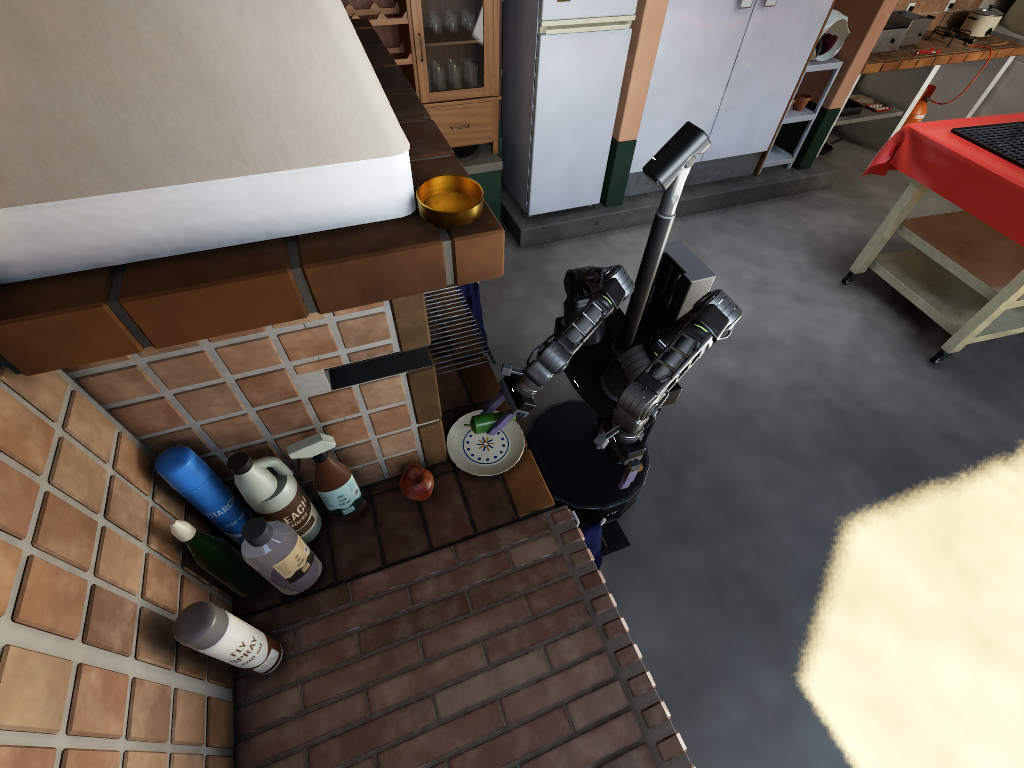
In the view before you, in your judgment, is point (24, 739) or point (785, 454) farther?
point (785, 454)

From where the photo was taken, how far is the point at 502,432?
1.373 metres

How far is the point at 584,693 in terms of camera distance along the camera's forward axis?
0.975m

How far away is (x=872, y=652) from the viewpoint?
1.889 meters

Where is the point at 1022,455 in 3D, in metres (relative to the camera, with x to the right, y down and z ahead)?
(2.759, 0.386, 2.521)

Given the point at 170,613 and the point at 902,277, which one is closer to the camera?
the point at 170,613

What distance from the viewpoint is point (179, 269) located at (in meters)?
0.626

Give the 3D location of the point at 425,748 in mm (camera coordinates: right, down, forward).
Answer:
(-168, 708, 907)

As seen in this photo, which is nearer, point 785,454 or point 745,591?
point 745,591

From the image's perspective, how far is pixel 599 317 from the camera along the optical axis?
1.215 m

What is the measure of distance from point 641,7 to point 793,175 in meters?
2.264

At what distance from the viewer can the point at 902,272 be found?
317.6cm

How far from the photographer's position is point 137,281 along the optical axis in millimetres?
608

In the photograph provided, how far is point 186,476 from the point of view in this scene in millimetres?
863

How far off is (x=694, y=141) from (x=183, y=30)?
38.53 inches

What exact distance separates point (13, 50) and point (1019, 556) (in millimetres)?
3524

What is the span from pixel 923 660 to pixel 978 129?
2.993 m

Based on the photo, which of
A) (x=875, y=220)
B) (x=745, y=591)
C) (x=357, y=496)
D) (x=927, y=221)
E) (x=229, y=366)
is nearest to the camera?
(x=229, y=366)

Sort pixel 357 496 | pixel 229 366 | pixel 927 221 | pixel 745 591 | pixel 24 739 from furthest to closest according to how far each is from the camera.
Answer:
pixel 927 221, pixel 745 591, pixel 357 496, pixel 229 366, pixel 24 739

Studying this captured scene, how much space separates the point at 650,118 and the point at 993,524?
3.092 metres

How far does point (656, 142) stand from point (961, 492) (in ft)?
9.423

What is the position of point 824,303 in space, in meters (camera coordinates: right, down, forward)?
(2.199, -0.567, 3.283)

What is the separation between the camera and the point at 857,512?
2277mm
